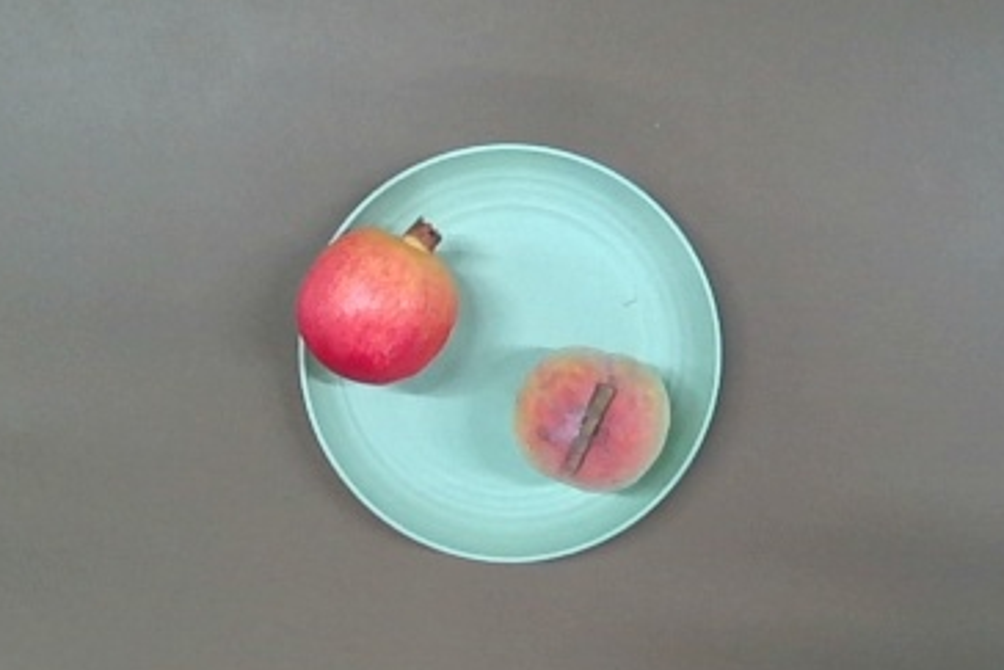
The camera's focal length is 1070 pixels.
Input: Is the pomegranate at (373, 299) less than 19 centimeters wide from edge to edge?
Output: Yes.
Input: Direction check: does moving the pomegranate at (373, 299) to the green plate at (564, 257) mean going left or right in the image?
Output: right
